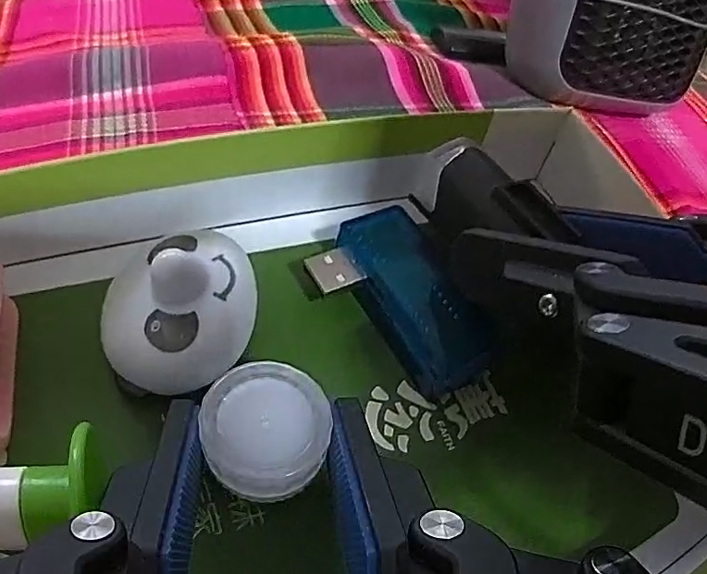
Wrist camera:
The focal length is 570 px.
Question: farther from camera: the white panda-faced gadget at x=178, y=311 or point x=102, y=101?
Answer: Point x=102, y=101 is more distant.

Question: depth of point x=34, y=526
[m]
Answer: 0.084 meters from the camera.

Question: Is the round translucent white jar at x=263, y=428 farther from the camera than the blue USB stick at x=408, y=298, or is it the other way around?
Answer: The blue USB stick, I'd say.

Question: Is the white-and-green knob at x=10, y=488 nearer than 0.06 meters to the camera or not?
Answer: no

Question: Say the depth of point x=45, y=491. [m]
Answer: 0.087 meters from the camera.

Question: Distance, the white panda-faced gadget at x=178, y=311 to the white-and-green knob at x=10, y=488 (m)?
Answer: I get 0.053 meters.

